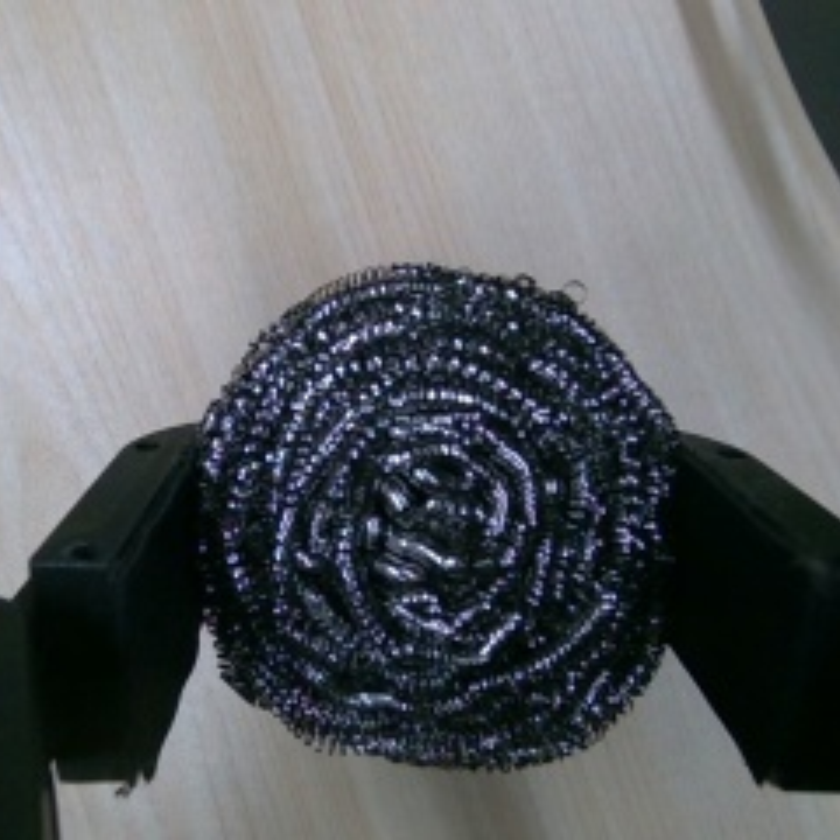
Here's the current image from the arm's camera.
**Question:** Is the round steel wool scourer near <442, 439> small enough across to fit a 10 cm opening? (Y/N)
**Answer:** Y

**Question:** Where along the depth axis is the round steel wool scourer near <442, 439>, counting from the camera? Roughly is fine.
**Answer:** It's 3 in away.

